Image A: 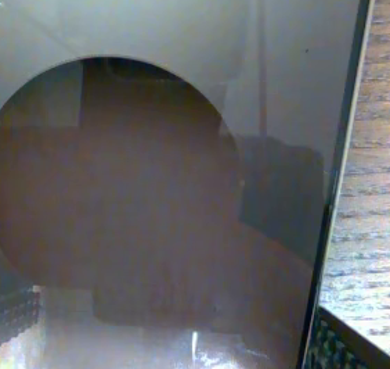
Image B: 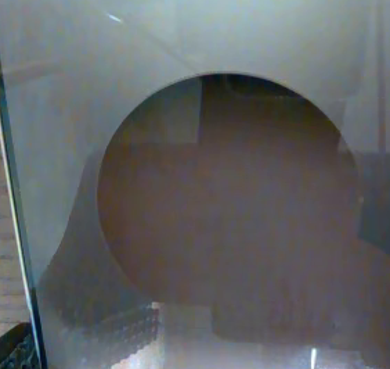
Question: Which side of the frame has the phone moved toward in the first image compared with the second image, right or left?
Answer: Left.

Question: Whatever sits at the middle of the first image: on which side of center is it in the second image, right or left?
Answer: Right.

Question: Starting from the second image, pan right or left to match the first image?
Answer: Right.

